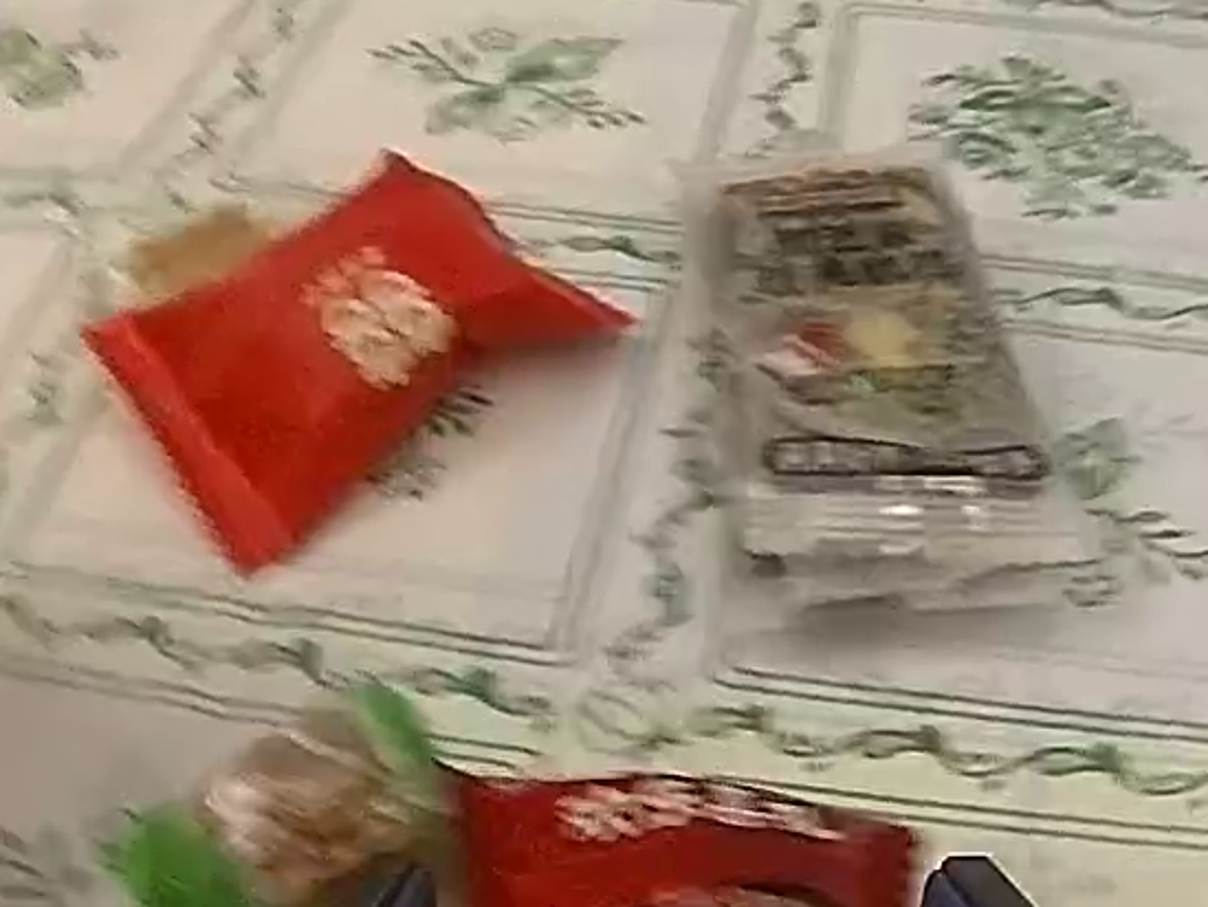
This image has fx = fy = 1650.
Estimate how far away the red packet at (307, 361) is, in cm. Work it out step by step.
Physical span: about 5.8 cm
Endpoints: (165, 454), (501, 236)
Span in pixels = sqrt((501 - 165)^2 + (454 - 236)^2) = 401 px
Depth = focal length * physical span / span in pixels = 1650 * 5.8 / 401 = 23.9 cm
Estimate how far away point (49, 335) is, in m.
0.252
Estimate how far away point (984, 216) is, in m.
0.268
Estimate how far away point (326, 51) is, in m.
0.306
